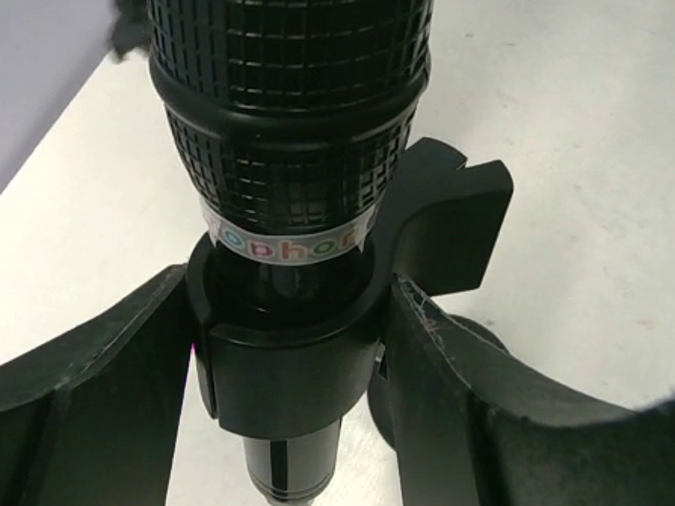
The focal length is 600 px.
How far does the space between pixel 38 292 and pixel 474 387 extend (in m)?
0.546

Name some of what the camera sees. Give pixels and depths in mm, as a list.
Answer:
- black microphone [289,14]: 80 mm

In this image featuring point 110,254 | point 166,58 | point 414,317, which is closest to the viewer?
point 166,58

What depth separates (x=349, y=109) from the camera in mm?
92

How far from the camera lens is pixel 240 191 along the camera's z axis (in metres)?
0.102

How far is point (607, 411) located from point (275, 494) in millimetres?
156

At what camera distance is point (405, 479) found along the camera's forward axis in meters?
0.124

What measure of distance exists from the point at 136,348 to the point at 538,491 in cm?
7.1

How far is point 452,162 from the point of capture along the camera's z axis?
17.5 cm

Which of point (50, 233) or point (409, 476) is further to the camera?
point (50, 233)

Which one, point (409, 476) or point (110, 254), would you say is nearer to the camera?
point (409, 476)

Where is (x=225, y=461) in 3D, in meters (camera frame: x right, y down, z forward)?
(-0.086, 0.160, 0.462)

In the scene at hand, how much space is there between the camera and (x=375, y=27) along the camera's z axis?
84 mm

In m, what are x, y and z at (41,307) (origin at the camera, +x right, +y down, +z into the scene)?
(-0.272, 0.050, 0.534)

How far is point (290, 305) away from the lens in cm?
12.7

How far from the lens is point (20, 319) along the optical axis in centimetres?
53.4

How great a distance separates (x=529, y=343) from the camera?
45.1cm

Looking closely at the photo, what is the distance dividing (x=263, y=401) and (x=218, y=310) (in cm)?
2.5
